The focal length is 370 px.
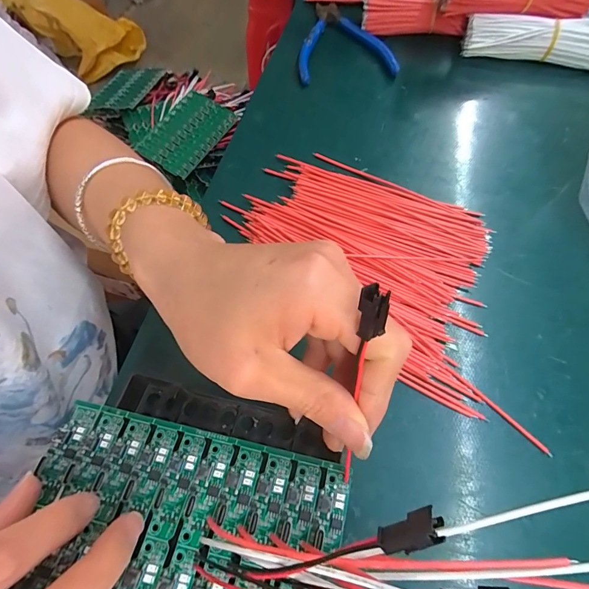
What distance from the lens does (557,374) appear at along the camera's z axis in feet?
0.70

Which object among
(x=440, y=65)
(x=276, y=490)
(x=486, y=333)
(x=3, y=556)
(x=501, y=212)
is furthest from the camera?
(x=440, y=65)

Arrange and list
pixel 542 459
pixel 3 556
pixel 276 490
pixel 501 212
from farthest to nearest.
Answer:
pixel 501 212
pixel 542 459
pixel 276 490
pixel 3 556

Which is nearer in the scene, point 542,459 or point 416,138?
point 542,459

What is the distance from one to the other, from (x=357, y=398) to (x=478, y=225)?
0.18 metres

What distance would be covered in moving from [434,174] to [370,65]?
0.15 m

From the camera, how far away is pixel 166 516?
0.17m

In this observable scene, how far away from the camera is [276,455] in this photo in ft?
0.58

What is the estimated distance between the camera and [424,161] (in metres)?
0.31

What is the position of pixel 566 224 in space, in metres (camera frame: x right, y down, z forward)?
(0.199, -0.051, 0.262)

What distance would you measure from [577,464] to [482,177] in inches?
8.30

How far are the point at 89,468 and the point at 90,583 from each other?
56 mm

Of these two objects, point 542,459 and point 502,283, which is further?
point 502,283

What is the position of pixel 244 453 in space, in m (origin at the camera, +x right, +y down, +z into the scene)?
(-0.023, 0.075, 0.177)

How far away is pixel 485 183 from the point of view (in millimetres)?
287

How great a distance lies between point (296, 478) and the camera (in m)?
0.17

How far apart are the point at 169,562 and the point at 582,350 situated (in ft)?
0.82

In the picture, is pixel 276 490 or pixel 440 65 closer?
pixel 276 490

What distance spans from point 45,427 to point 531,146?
0.41 m

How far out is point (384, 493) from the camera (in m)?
0.18

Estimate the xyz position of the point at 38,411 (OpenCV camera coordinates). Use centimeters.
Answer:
(-14.5, 6.7, 22.1)

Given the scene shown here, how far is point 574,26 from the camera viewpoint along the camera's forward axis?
34.5 centimetres

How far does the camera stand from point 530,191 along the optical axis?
28.4 cm
